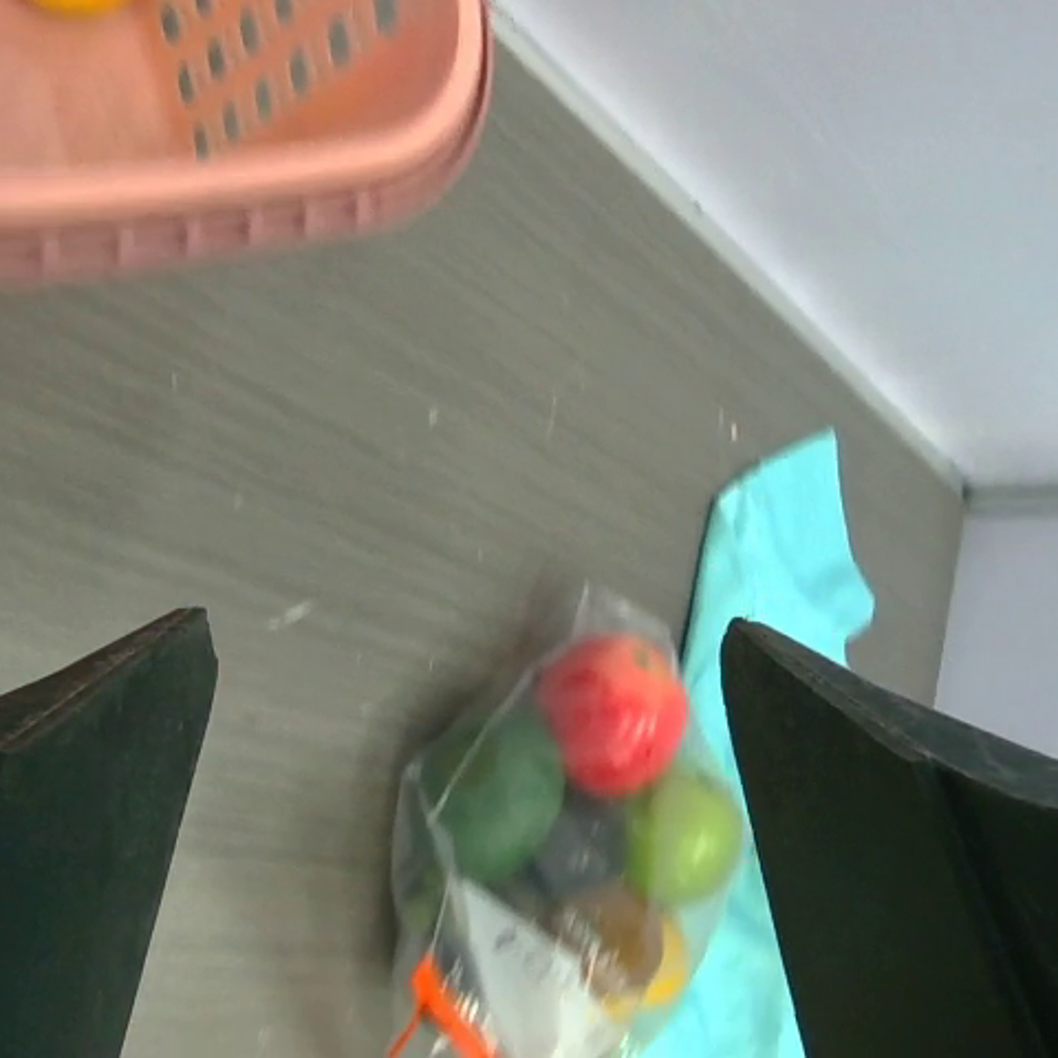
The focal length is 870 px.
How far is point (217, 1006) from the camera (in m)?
0.36
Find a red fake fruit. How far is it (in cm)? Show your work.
Pixel: (613, 695)
Endpoints: (589, 640), (647, 783)
Size in the image = √((647 - 589)² + (783 - 640)²) = 154 px
Actual size ≈ 8.2 cm
Depth = focal length × actual size / size in the image = 870 × 8.2 / 154 = 46.3 cm
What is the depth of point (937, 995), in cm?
8.0
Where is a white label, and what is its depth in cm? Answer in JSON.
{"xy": [545, 1012], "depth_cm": 35.0}
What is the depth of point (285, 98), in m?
0.29
